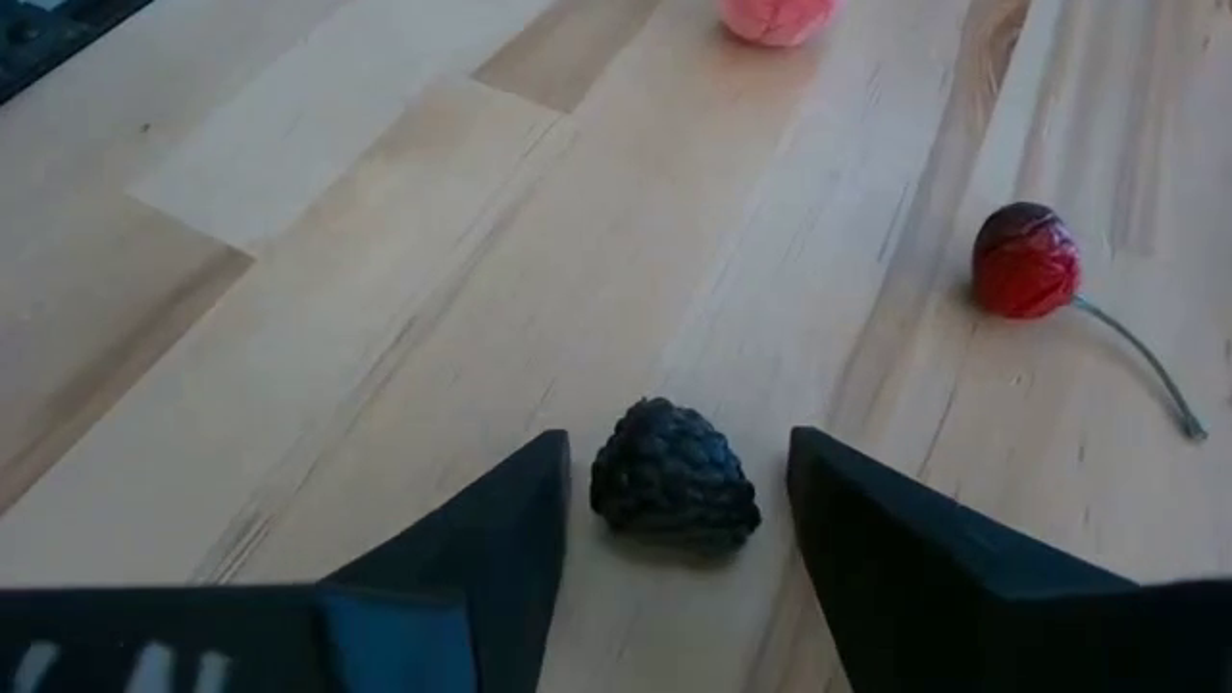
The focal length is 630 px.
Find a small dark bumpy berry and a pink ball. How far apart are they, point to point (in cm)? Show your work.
Small dark bumpy berry: pixel (668, 484), depth ~ 9.6 cm
Pink ball: pixel (776, 29), depth ~ 15.5 cm
Difference across the image ~ 10.5 cm
Depth difference = 15.5 - 9.6 = 5.9 cm
Total distance = sqrt(difference across the image**2 + depth difference**2) = sqrt(10.5**2 + 5.9**2) = 12.0 cm
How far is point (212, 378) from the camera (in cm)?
12.0
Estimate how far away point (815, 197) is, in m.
0.14
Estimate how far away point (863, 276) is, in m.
0.13
